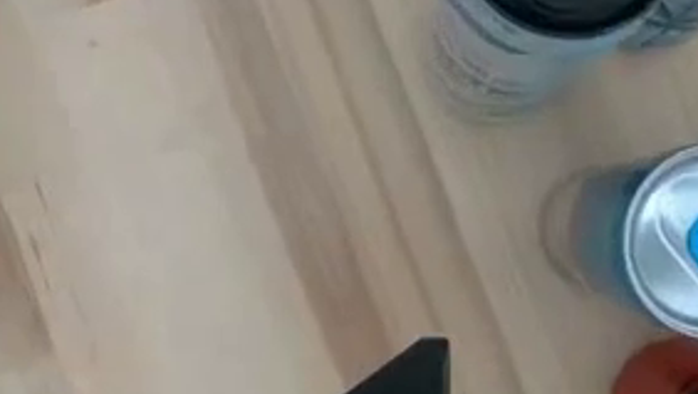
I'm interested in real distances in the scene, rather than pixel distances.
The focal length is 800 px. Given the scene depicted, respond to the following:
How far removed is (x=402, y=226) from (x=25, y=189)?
16.6 centimetres

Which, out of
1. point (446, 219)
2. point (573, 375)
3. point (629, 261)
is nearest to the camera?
point (629, 261)

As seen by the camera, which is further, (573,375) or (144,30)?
(144,30)

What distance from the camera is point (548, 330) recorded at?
0.330 m

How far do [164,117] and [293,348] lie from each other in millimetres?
119

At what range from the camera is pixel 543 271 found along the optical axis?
1.090 feet

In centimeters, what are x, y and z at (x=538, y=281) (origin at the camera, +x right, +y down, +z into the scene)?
(8.1, 3.6, 33.2)

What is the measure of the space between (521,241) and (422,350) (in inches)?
9.60

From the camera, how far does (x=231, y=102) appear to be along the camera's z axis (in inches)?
15.24

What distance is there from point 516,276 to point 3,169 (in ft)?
0.757

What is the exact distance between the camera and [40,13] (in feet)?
1.290

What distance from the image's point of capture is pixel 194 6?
390 mm

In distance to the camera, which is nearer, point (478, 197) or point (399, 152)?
point (478, 197)

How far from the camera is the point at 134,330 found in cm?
38.5

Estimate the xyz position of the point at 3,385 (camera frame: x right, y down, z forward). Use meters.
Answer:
(-0.148, 0.084, 0.388)

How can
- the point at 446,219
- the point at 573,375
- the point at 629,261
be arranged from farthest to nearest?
1. the point at 446,219
2. the point at 573,375
3. the point at 629,261

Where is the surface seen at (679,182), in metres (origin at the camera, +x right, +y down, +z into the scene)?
(0.088, -0.004, 0.202)

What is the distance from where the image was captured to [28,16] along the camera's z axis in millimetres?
394

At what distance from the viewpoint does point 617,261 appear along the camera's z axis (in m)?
0.210

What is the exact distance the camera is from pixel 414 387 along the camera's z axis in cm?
8.6

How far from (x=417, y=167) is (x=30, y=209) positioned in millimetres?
171

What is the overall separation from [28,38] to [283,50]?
0.361ft

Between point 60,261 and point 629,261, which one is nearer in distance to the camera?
point 629,261
